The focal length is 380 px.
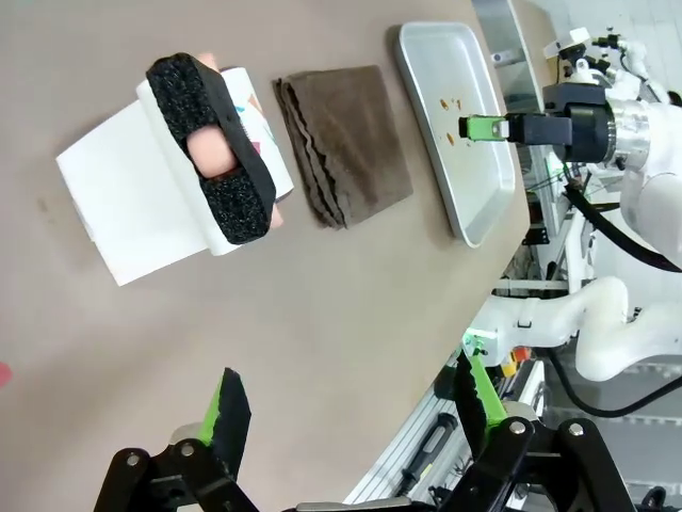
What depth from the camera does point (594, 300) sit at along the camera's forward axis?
2.558 ft

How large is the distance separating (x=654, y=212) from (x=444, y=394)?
0.64 meters

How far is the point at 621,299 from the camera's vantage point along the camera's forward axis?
758 mm

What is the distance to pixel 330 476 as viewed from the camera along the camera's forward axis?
39.9cm

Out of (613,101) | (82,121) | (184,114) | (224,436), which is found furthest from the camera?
(613,101)

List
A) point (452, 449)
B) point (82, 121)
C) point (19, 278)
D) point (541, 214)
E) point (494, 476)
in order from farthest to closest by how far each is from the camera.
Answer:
1. point (541, 214)
2. point (452, 449)
3. point (82, 121)
4. point (19, 278)
5. point (494, 476)

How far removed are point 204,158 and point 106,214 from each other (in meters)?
0.13

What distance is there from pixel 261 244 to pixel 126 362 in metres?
0.15

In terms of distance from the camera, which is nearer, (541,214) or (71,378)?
(71,378)

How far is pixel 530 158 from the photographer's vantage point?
1844 millimetres

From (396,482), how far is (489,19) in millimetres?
3741

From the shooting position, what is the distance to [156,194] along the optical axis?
209mm

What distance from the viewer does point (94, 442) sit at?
22.0 centimetres

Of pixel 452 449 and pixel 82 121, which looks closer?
pixel 82 121

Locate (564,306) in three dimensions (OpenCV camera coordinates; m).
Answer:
(0.502, 0.070, 0.802)

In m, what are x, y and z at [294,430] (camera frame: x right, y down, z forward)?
(-0.054, 0.154, 0.361)

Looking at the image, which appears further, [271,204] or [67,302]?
[67,302]

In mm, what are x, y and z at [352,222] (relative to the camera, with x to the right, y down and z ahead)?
(4, -58, 409)

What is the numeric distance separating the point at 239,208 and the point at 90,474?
23.8cm

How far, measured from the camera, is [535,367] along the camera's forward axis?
118.8 centimetres

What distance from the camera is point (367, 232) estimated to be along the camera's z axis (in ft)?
1.44

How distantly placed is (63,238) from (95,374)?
97 millimetres

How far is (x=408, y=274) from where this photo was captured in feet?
1.64
